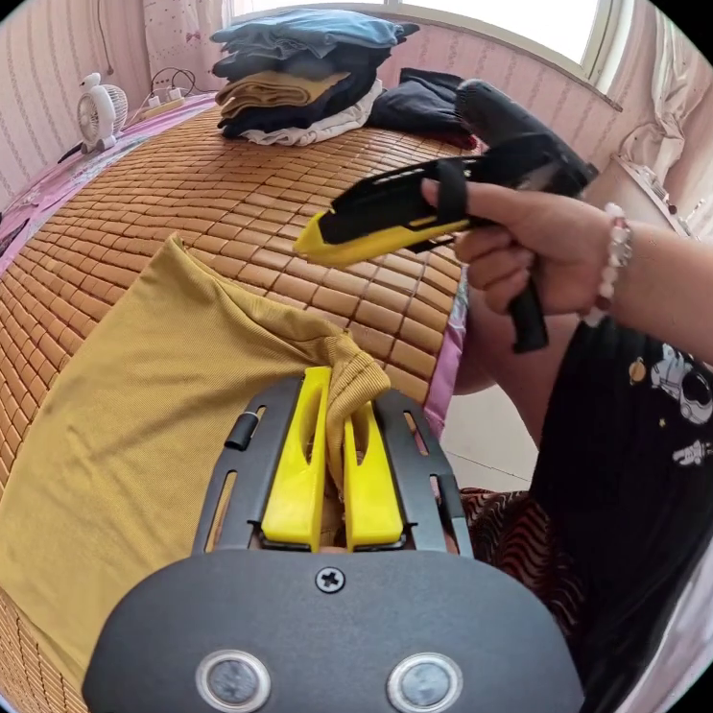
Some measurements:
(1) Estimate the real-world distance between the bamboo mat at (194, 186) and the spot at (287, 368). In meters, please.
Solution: Looks like 0.351 m.
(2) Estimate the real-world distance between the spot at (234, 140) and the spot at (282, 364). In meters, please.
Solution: Looks like 0.519 m.
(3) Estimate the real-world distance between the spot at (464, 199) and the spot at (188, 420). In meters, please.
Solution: Looks like 0.219 m.
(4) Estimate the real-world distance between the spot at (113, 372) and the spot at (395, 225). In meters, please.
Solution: Looks like 0.237 m.
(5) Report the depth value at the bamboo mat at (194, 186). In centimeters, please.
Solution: Around 31.2 cm.
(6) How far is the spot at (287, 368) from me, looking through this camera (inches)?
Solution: About 7.1 in.
